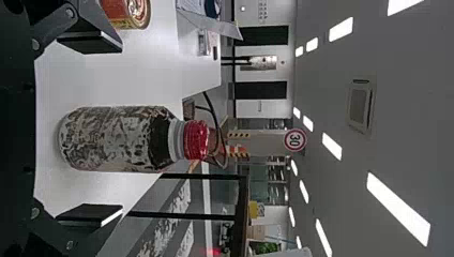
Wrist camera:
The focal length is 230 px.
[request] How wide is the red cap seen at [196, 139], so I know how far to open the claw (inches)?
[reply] 0.9 in or so.
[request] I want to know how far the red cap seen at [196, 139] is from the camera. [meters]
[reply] About 0.216 m from the camera.
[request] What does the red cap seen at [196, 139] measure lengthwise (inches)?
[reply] That's around 1.5 in.
